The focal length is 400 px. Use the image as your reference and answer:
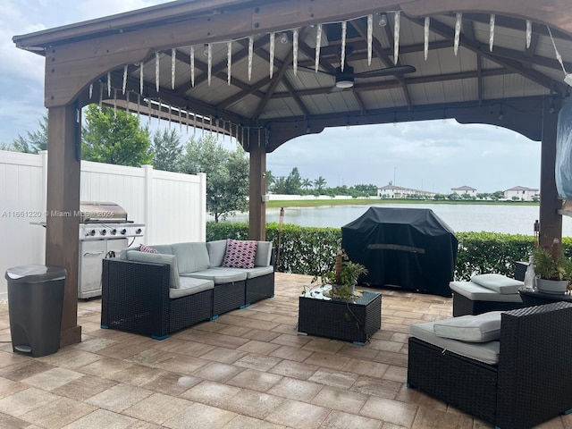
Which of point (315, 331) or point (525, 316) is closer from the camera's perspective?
point (525, 316)

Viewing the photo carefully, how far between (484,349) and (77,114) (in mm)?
3915

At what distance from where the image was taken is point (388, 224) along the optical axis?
6516 mm

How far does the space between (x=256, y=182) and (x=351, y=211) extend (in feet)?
6.06

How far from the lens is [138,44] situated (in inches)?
134

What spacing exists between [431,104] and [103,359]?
5412 mm

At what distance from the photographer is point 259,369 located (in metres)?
3.19

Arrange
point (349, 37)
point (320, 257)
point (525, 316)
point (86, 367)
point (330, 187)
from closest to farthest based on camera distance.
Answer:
point (525, 316), point (86, 367), point (349, 37), point (320, 257), point (330, 187)

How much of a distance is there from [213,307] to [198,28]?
2887 millimetres

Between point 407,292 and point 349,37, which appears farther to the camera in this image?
point 407,292

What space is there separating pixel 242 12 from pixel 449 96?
3893mm

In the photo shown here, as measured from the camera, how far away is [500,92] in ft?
18.0

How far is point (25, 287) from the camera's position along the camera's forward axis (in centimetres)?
329

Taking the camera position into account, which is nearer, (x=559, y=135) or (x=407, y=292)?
(x=559, y=135)

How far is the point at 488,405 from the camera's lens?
2.36m

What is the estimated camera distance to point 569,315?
2.47 meters

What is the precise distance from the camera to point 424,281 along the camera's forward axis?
247 inches

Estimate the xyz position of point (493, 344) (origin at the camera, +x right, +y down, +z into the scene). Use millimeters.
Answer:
(1289, 807, 2486)

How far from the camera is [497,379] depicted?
2.31m

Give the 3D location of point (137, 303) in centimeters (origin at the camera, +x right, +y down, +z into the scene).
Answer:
(-148, 89, 399)

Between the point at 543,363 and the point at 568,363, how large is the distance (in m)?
0.30

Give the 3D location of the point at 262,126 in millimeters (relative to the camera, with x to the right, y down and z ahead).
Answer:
(-435, -1616, 7355)

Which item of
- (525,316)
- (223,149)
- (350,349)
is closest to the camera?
(525,316)
